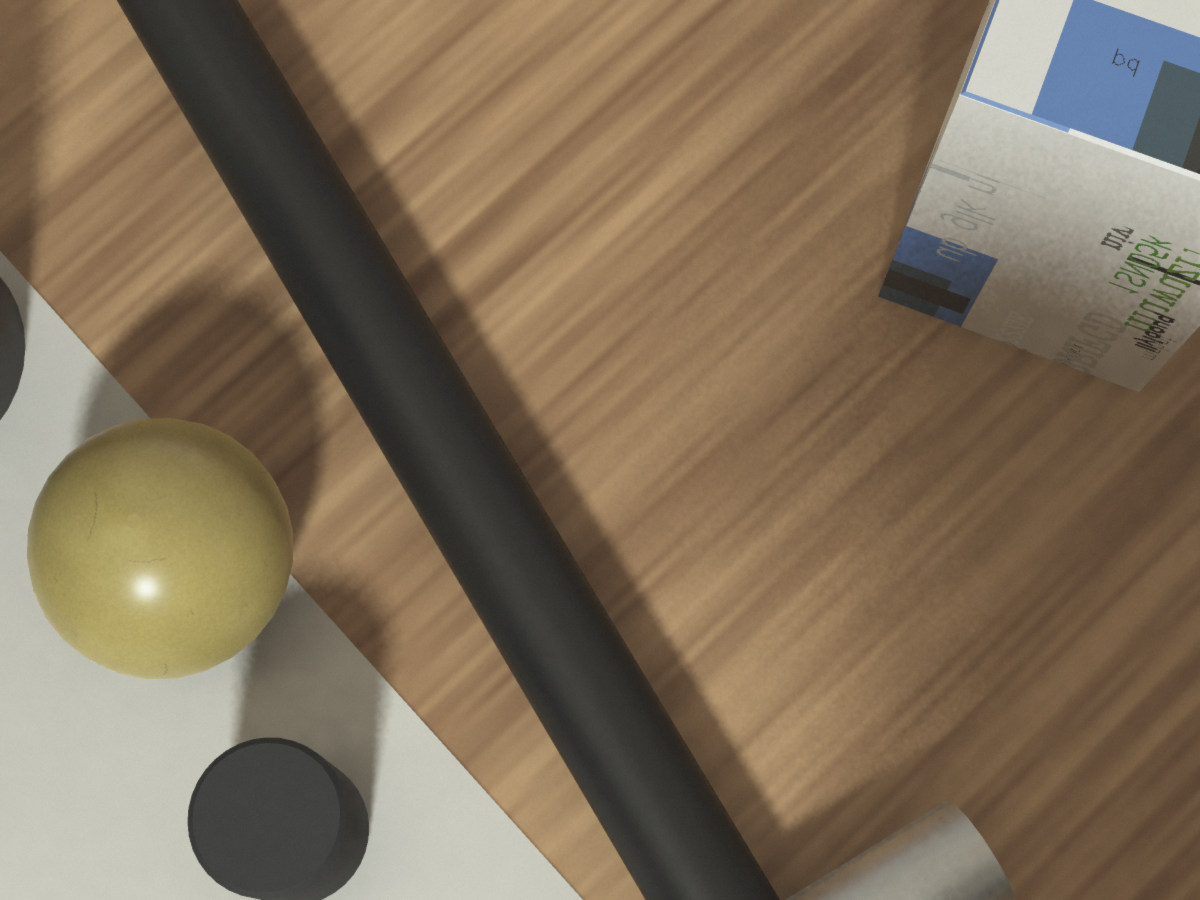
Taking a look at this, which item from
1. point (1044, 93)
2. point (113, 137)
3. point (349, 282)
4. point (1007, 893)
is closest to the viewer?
point (1044, 93)

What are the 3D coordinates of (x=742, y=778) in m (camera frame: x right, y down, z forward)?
(0.032, 0.074, 0.475)

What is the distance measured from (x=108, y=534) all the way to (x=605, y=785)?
11.7 cm

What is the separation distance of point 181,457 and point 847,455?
155mm

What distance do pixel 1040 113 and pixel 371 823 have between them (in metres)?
0.215

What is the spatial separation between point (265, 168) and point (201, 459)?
3.10 inches

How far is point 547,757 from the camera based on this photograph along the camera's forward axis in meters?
0.477

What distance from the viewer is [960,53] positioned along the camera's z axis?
0.518 m

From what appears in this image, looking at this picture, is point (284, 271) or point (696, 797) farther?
point (284, 271)

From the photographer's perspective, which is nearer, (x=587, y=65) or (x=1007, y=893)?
(x=1007, y=893)

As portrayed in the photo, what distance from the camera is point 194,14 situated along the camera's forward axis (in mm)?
493

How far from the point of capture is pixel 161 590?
0.432 metres

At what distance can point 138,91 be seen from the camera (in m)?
0.516

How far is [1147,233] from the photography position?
412 mm

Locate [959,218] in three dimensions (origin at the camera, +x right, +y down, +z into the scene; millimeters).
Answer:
(75, -48, 440)

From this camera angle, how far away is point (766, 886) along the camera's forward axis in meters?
0.451

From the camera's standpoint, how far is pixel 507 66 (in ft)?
1.697
